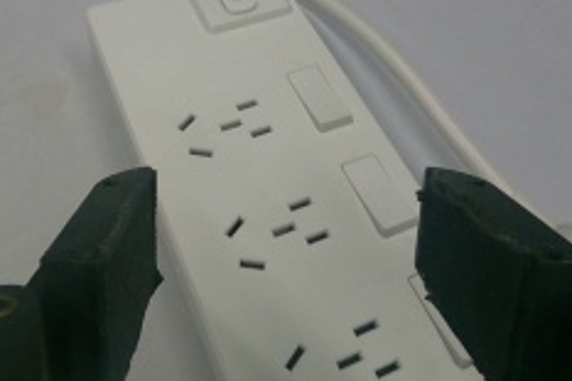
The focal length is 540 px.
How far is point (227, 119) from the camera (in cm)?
19.4
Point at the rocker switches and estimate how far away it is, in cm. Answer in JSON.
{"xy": [376, 192], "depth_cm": 18.0}
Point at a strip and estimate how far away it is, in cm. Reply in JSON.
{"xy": [273, 200], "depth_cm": 17.7}
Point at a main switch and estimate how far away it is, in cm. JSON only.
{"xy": [236, 1], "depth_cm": 22.1}
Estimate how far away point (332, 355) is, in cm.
15.3
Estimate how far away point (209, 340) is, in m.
0.154
